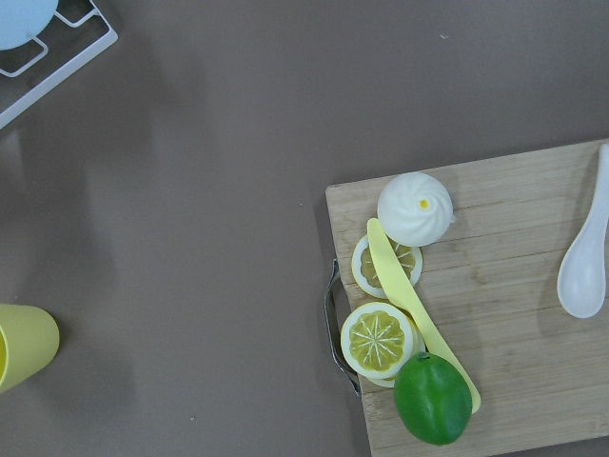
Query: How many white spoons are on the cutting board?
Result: One.
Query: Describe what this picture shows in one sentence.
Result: A wooden cutting board on a dark surface holds toy-like lemon slices, a green fruit, a white bun-shaped item, a yellow knife and a white spoon, with a yellow cup and part of a white rack off to the left.
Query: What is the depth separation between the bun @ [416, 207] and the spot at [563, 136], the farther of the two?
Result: 5.5 centimeters
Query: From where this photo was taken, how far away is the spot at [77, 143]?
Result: 40.3 centimeters
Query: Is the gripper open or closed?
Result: Can't tell; no gripper is visible.
